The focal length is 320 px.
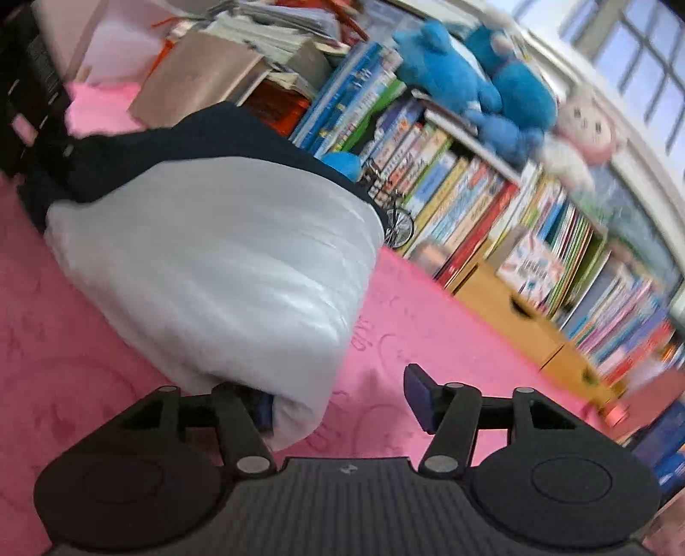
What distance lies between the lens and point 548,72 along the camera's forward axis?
48.1 cm

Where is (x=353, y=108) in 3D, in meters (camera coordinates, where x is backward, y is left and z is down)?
(-0.445, -0.008, -0.294)

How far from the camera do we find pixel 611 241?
1.543 ft

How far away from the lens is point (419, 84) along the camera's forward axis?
43.8 cm

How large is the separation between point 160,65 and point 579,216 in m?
0.75

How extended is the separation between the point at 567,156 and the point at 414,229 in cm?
33.4

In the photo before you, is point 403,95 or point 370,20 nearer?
point 403,95

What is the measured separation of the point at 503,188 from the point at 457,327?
0.24 m

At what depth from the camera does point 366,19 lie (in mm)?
539

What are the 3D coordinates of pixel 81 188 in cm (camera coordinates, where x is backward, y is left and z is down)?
(-13.8, 16.4, -6.6)

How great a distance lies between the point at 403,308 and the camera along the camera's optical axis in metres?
0.35

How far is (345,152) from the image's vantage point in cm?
45.7

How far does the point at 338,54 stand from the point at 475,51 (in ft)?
0.78

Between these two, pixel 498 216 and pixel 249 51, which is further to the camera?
pixel 498 216

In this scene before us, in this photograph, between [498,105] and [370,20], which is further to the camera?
[370,20]

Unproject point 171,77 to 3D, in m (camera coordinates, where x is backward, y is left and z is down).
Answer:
(-0.316, 0.244, -0.300)

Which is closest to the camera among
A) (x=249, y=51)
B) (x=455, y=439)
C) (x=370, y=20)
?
(x=455, y=439)

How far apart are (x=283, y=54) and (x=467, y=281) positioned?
45.0cm

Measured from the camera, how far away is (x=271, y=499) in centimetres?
4.6

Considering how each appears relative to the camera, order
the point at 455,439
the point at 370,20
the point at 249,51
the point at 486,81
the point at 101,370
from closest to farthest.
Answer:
the point at 455,439, the point at 101,370, the point at 249,51, the point at 486,81, the point at 370,20

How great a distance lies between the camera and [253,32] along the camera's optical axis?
35.5 centimetres

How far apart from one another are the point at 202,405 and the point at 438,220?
1.659 feet

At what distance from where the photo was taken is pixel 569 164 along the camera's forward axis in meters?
0.45
